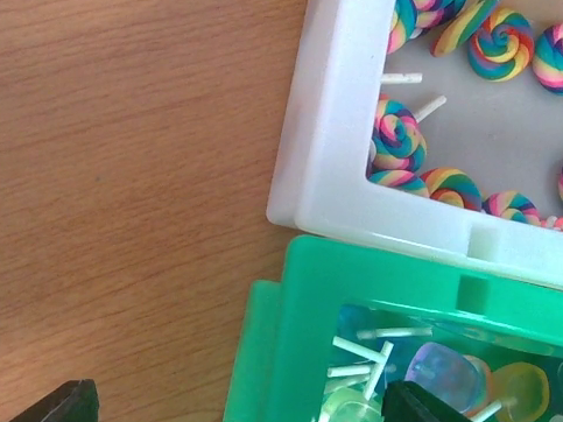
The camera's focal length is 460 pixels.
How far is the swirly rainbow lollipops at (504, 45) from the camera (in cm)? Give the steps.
Actual size ≈ 2.8 cm
Opposite edges: (478, 74), (526, 21)
Size in the image = √((526 - 478)² + (74 - 21)²) = 72 px
Distance = focal length · actual size / size in the image = 460 · 2.8 / 72 = 17.9 cm
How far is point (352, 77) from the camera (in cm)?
8.0
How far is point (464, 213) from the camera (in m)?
0.083
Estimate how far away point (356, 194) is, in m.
0.079
